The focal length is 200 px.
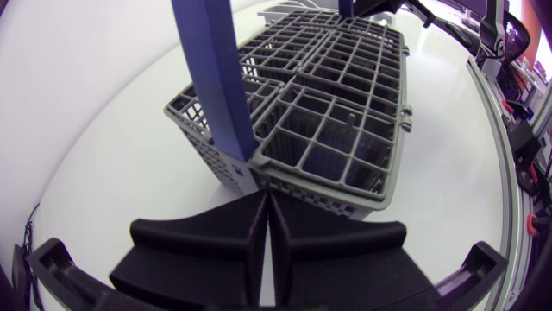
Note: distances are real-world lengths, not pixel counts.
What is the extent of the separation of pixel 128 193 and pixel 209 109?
24.5 centimetres

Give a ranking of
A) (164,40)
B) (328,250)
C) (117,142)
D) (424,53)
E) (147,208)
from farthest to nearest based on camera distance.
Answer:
(164,40) > (424,53) > (117,142) > (147,208) > (328,250)

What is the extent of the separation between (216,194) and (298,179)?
0.150 meters

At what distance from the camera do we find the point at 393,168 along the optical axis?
0.079 m

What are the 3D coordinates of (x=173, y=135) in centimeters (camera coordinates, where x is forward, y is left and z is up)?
(28.1, 14.7, 0.9)

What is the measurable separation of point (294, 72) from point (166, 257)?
130 mm

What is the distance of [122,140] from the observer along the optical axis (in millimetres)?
298

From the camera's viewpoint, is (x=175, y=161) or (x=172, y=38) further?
(x=172, y=38)

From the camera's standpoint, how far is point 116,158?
0.891ft

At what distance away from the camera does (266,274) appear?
0.151 meters

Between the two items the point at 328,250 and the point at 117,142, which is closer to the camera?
the point at 328,250

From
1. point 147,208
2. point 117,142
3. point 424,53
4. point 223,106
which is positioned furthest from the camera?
point 424,53

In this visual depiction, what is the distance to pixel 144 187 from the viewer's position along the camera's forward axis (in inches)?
8.97

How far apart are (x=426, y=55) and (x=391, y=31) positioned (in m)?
0.341

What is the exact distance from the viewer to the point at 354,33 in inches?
6.28

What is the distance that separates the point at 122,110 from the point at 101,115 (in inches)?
4.24

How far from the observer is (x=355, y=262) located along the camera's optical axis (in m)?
0.034

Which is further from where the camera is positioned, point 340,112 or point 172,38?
point 172,38

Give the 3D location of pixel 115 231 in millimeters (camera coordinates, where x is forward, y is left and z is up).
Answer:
(188, 212, -125)

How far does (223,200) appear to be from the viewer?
0.205 m

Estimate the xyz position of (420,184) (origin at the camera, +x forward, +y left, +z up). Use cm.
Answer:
(17.4, -17.9, -5.1)

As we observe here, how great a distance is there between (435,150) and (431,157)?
0.63 inches

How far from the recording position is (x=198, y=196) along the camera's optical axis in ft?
0.694
